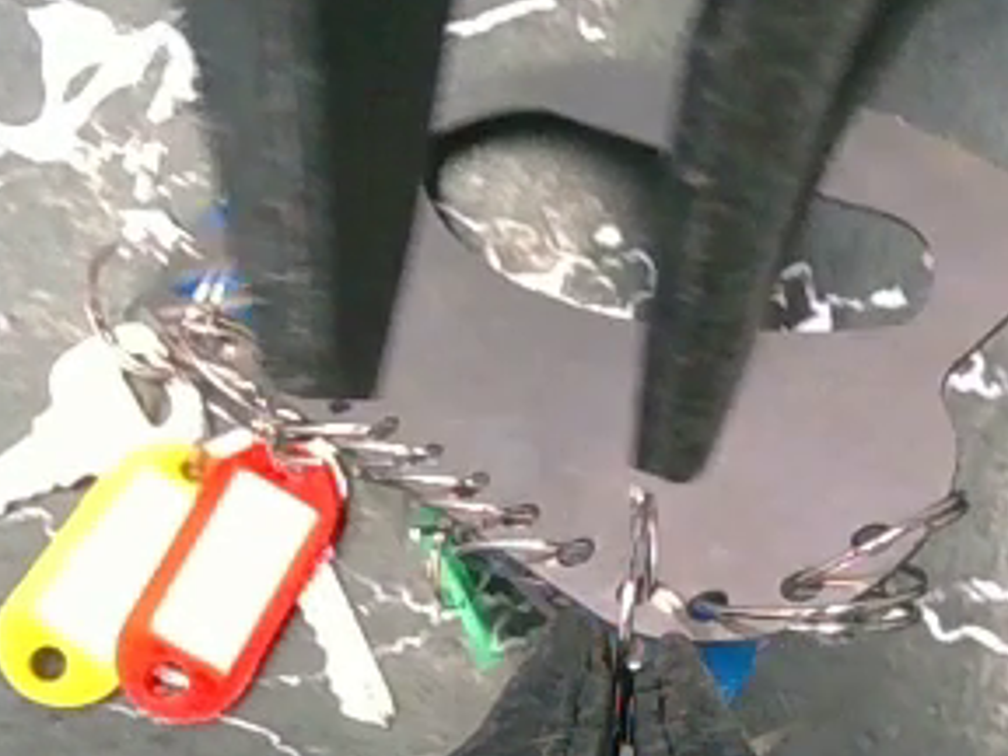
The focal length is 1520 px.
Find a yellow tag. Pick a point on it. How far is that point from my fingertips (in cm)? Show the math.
Where the fingertips would meet: pixel (620, 646), depth ≈ 14.9 cm
Yellow tag: pixel (57, 624), depth ≈ 24.0 cm
Forward = object depth − fingertip depth = 24.0 − 14.9 = 9.1 cm
Right of the fingertips ≈ -9.1 cm
Down from the fingertips ≈ 0.8 cm
Straight-line distance = √(forward² + right² + down²) = √(9.1² + (-9.1)² + 0.8²) = 12.9 cm
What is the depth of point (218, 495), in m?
0.24
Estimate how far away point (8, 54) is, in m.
0.26
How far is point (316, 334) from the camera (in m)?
0.10
